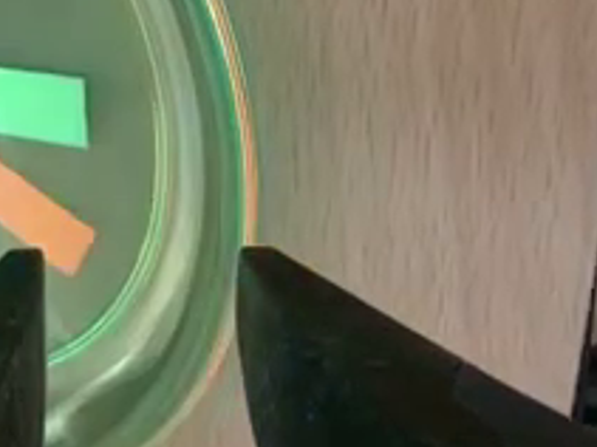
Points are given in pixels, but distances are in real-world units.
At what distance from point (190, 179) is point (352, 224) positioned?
0.027 meters

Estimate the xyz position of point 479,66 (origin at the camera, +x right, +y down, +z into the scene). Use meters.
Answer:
(0.023, -0.021, 0.130)

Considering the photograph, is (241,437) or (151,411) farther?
(241,437)

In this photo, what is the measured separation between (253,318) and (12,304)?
2.8 centimetres

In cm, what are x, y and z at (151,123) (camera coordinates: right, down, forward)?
(-2.2, -1.5, 13.7)

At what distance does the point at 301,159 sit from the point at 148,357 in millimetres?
40

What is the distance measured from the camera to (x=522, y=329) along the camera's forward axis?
0.481ft

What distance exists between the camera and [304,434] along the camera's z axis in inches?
3.55

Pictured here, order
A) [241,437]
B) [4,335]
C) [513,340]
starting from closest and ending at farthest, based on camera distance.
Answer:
[4,335] < [513,340] < [241,437]

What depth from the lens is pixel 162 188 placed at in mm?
139

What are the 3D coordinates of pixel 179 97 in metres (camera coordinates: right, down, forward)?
(-0.017, -0.018, 0.133)

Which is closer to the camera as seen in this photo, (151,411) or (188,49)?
(188,49)

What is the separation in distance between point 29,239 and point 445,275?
2.69 inches

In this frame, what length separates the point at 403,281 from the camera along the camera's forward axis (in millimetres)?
149

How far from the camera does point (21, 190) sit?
0.506 ft

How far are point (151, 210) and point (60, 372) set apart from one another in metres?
0.035

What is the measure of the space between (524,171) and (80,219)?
0.222 feet

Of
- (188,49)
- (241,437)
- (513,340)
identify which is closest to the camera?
(188,49)

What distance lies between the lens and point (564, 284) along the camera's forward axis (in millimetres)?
141

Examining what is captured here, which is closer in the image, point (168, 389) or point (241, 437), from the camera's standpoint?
point (168, 389)

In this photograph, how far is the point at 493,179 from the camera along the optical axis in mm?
137

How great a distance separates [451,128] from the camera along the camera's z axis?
0.135 metres

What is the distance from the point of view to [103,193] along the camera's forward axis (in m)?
0.146
